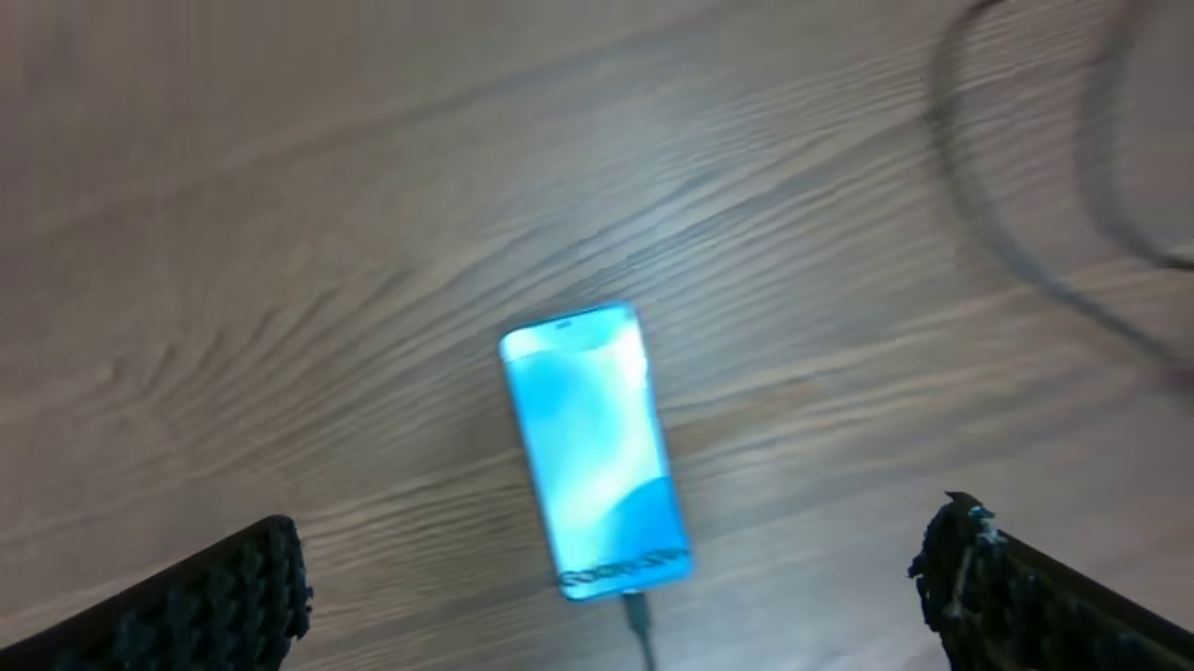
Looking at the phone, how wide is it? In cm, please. 8 cm wide.
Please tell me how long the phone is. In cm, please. 16 cm or so.
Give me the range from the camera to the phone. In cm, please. 34 cm, roughly.
